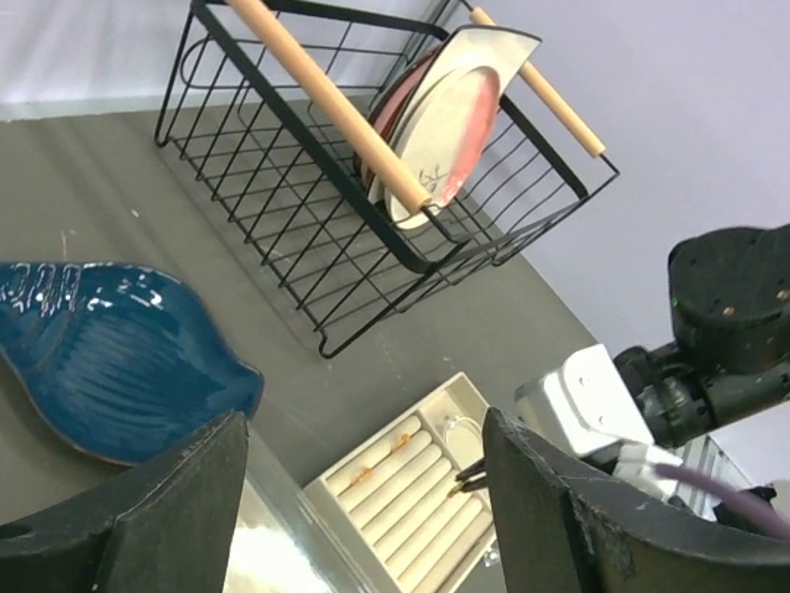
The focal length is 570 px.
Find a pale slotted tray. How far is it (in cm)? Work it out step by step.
Position in the image: (417, 541)
Edges: (381, 430), (476, 562)
Size in pixels = sqrt((476 - 381)^2 + (562 - 430)^2) = 163 px
Real size ≈ 13.5 cm
Distance = focal length * real size / size in pixels = 570 * 13.5 / 163 = 47.2 cm
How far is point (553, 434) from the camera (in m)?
0.26
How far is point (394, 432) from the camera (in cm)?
51.2
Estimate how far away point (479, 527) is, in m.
0.51
